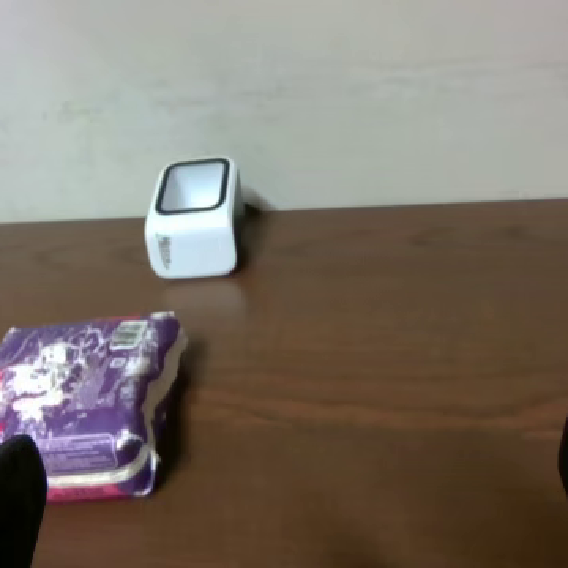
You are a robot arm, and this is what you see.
Operator: Suppose you drive the end effector forward by 0.2 m. Would you still come up short of the white barcode scanner near (194,212)? Write 1 for yes and 0 for no.
Robot: 1
Operator: The purple pack near (73,384): left or right of the hand? Answer in a sentence.
Robot: To reach the purple pack near (73,384), the hand has to go left.
Operator: How far is the purple pack near (73,384) beyond where the jaws currently end, along the gripper axis? Answer in a sentence.
Robot: For the fingertips to be even with the purple pack near (73,384), the arm must advance 0.175 m.
